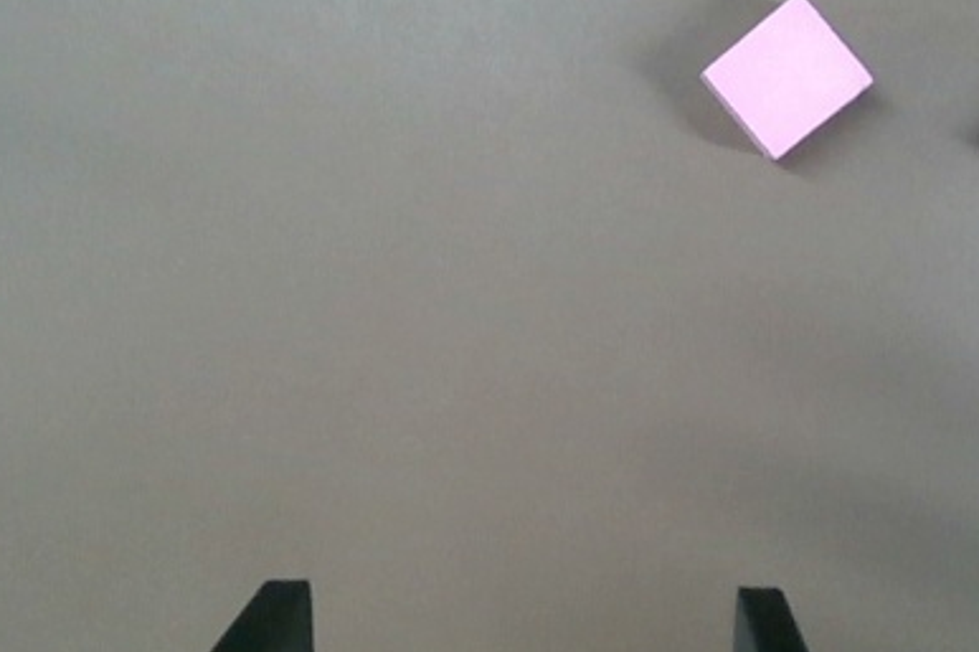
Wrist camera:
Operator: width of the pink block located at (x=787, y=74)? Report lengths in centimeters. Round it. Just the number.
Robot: 7
